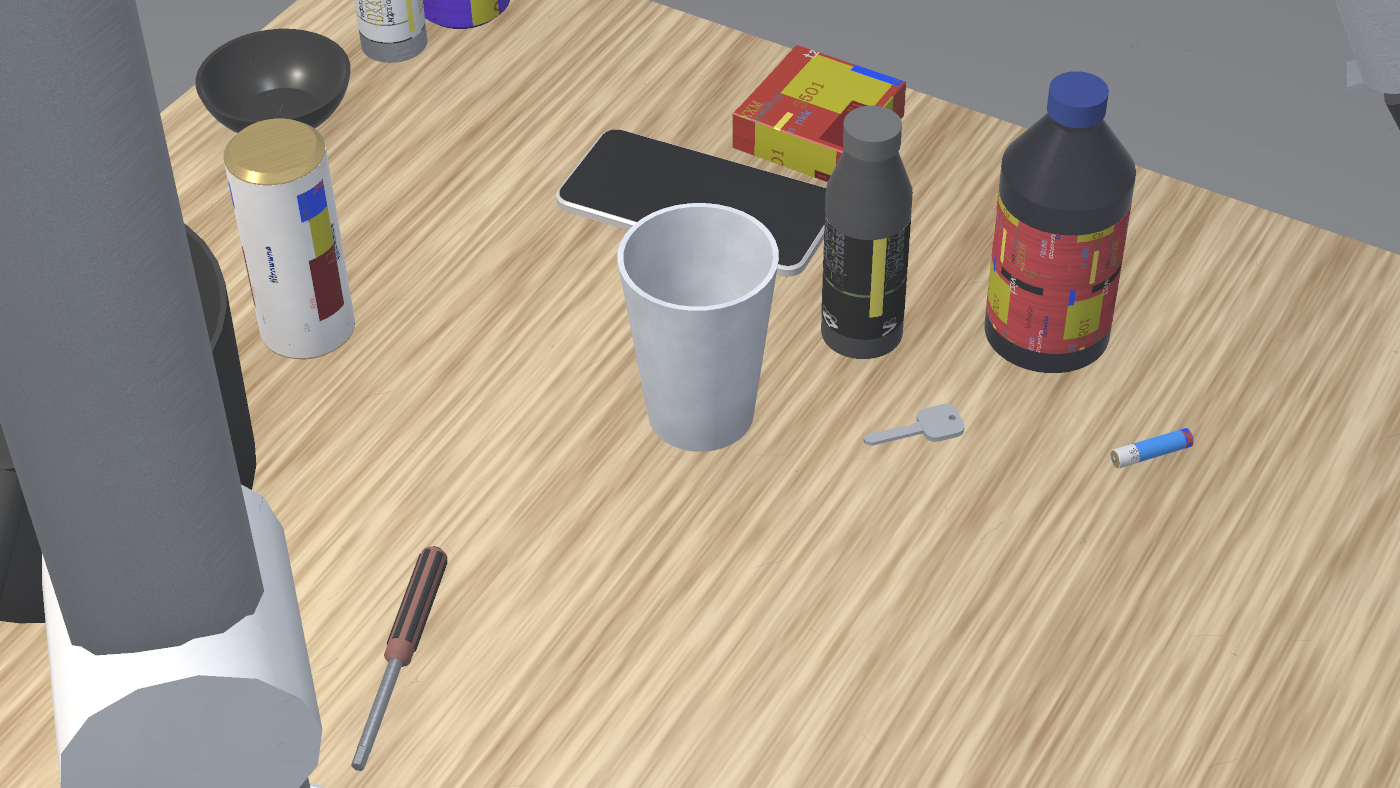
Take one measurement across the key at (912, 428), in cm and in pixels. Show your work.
Actual size ≈ 5.4 cm
Endpoints: (864, 440), (960, 418)
Apparent size = √((960 − 864)² + (440 − 418)²) = 98 px
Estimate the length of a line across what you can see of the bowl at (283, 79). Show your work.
Actual size ≈ 9.4 cm
Endpoints: (195, 84), (349, 76)
Apparent size = √((349 − 195)² + (84 − 76)²) = 154 px
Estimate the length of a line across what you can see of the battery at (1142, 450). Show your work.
Actual size ≈ 4.6 cm
Endpoints: (1112, 459), (1192, 436)
Apparent size = √((1192 − 1112)² + (459 − 436)²) = 83 px
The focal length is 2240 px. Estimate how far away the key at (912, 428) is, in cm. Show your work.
Depth = focal length × actual size ÷ apparent size = 2240 × 5.4 ÷ 98 = 123.4 cm
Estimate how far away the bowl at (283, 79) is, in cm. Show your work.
Depth = focal length × actual size ÷ apparent size = 2240 × 9.4 ÷ 154 = 136.7 cm
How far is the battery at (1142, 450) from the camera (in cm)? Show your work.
Depth = focal length × actual size ÷ apparent size = 2240 × 4.6 ÷ 83 = 124.1 cm
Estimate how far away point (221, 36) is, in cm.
294.5
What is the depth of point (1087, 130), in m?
1.140
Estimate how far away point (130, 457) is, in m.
0.724
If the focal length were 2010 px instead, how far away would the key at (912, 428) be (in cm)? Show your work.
Depth = focal length × actual size ÷ apparent size = 2010 × 5.4 ÷ 98 = 110.8 cm
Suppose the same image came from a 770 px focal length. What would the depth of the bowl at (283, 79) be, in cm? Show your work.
Depth = focal length × actual size ÷ apparent size = 770 × 9.4 ÷ 154 = 47.0 cm
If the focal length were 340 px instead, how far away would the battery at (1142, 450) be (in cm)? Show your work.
Depth = focal length × actual size ÷ apparent size = 340 × 4.6 ÷ 83 = 18.8 cm
